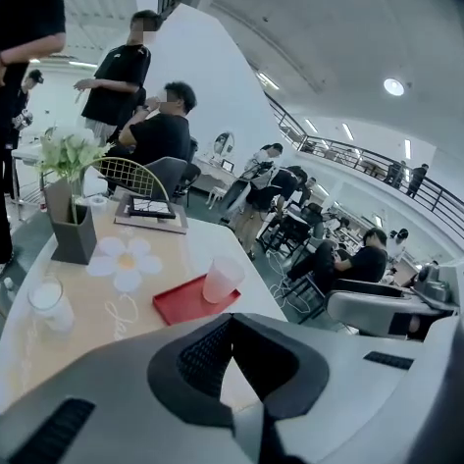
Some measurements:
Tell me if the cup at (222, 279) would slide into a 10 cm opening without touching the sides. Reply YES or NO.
YES
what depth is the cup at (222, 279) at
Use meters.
0.295 m
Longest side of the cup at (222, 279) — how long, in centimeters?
11.2 cm
